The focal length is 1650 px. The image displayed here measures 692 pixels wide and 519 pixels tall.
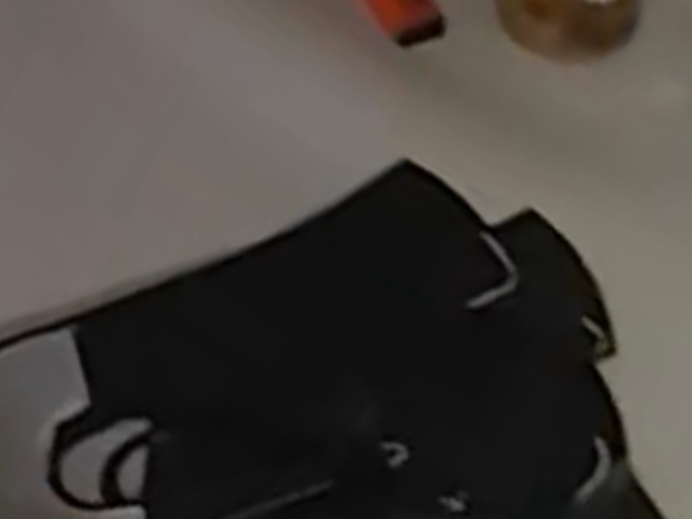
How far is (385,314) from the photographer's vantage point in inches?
22.59

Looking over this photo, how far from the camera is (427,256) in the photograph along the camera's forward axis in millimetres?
592

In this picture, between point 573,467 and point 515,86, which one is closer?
point 573,467

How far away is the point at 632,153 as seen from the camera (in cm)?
62.8

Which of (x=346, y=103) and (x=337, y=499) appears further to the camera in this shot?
(x=346, y=103)

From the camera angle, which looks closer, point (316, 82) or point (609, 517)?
point (609, 517)

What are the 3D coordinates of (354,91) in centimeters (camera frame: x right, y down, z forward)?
(0.3, -6.8, 66.0)

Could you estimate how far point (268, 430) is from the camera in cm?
53.6

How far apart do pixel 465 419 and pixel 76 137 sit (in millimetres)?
206

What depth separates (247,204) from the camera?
62.1 cm

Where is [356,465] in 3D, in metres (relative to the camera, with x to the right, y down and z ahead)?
(0.003, 0.065, 0.527)

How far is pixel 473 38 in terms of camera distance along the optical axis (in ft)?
2.202

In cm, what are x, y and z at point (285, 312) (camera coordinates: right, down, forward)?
(-2.1, 1.9, 57.7)

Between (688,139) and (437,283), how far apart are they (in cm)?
12.5

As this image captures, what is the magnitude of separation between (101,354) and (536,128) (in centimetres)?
19.0

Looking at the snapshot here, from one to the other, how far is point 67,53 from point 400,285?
18.0 cm

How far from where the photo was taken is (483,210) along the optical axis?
603 mm

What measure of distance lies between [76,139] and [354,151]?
0.109m

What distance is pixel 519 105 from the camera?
642mm

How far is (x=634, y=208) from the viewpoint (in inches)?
23.95

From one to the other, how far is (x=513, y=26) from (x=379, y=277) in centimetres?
13.8
